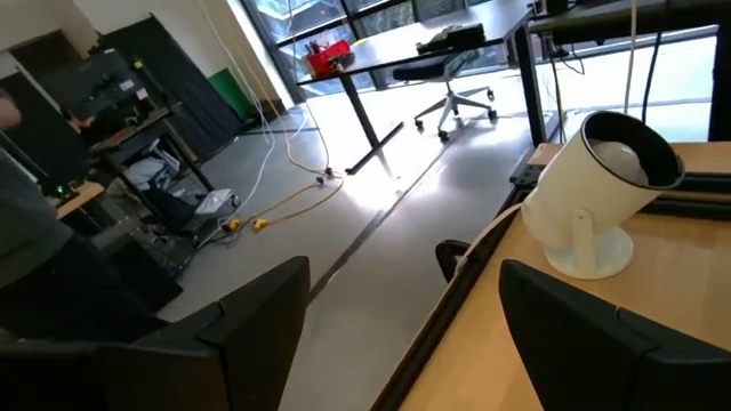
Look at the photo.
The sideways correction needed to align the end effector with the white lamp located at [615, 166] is 25 centimeters right.
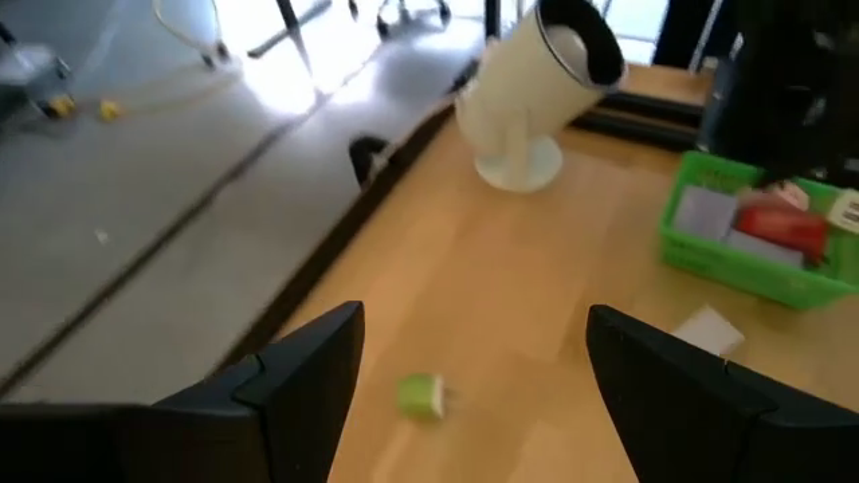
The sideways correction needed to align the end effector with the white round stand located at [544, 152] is 12 centimeters right.
